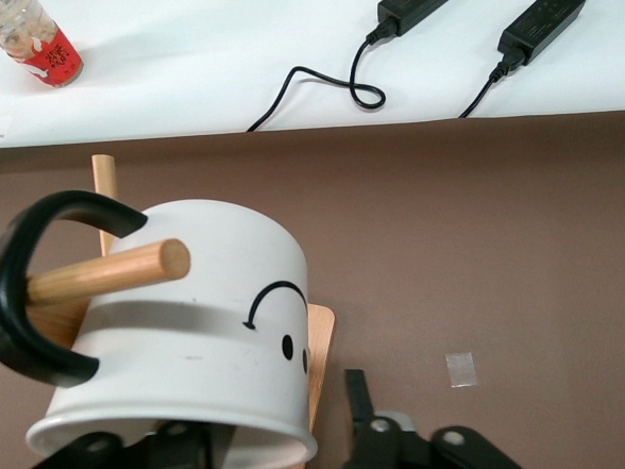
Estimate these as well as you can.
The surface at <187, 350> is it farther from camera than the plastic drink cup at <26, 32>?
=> no
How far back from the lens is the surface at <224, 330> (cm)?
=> 12.9 cm
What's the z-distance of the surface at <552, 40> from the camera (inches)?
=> 20.7 in
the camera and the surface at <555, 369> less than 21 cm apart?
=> no
